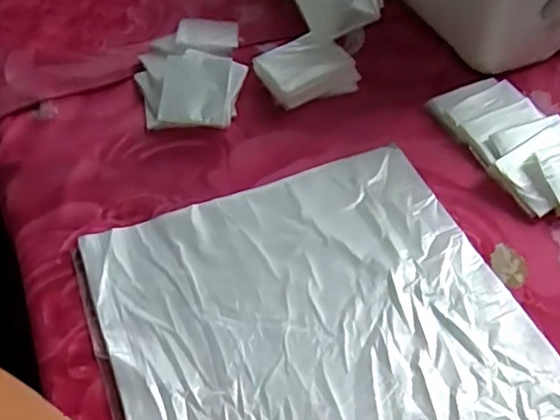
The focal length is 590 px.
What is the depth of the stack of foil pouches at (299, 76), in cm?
60.8
